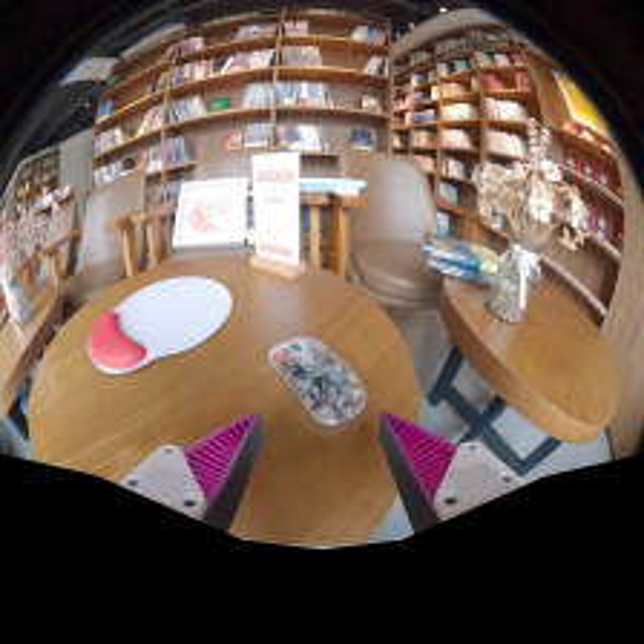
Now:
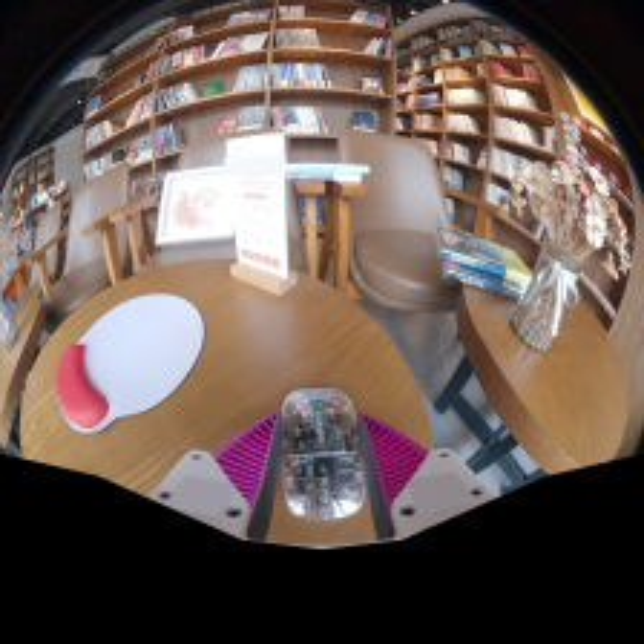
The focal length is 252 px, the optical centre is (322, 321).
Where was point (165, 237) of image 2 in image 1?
[180, 240]
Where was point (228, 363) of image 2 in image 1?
[253, 320]
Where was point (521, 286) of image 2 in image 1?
[496, 274]
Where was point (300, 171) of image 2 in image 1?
[306, 184]
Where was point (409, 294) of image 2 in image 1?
[400, 291]
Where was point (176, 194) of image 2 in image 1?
[191, 202]
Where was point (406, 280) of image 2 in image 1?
[398, 278]
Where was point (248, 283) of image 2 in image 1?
[265, 270]
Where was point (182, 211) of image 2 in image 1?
[197, 218]
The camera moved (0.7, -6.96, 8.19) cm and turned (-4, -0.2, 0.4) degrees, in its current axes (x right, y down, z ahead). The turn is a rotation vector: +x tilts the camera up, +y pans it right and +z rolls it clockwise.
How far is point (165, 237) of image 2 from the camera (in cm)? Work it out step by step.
Same point in image 1: (180, 240)
Lens distortion: too large to triangulate
Depth by eye ≈ 74.7 cm
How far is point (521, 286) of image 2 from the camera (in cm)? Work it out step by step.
Same point in image 1: (496, 274)
Lens distortion: too large to triangulate
Depth by eye ≈ 37.9 cm
